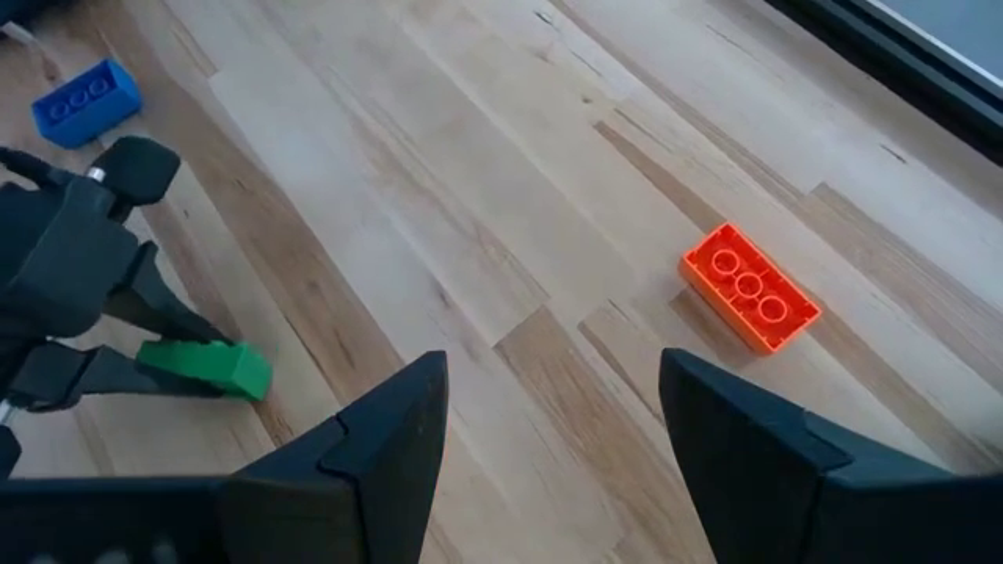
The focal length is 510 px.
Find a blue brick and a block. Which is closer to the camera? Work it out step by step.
Blue brick: pixel (96, 101), depth ≈ 35.7 cm
Block: pixel (768, 310), depth ≈ 25.9 cm
Compare the depths: 25.9 < 35.7
Answer: block
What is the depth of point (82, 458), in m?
0.306
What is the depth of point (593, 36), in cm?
34.0
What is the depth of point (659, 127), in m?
0.315
